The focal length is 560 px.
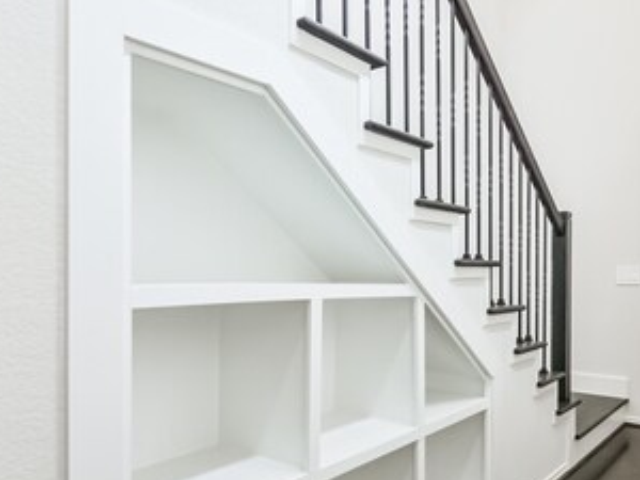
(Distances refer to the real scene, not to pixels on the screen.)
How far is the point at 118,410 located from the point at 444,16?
3491mm

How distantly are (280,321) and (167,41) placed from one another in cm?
72

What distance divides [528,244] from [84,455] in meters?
2.09

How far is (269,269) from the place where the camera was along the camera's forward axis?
1868mm

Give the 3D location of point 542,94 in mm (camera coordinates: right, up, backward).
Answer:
(1655, 1076, -3933)

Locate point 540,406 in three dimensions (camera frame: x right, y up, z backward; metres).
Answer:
(1.03, -0.78, -2.44)

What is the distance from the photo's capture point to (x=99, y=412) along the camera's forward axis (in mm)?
1107

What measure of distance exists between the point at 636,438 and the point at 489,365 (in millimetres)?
1823

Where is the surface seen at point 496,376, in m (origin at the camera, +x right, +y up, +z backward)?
(0.70, -0.54, -2.11)

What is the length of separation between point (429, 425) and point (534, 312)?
1.15m

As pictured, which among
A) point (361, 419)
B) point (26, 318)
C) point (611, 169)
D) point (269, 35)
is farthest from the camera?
point (611, 169)

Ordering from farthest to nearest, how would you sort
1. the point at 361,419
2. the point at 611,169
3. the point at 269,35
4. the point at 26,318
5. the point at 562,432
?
the point at 611,169
the point at 562,432
the point at 361,419
the point at 269,35
the point at 26,318

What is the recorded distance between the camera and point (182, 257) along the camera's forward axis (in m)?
1.66

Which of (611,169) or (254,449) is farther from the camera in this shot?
(611,169)

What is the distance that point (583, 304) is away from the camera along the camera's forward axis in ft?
12.0

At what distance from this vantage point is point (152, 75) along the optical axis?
135 centimetres

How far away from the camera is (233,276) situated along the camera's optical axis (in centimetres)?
178

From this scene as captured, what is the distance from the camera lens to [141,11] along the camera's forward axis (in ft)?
3.88

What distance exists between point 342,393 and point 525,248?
47.1 inches

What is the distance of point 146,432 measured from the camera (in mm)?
1579

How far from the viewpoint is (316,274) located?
6.60 feet

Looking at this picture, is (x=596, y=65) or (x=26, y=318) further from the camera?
(x=596, y=65)
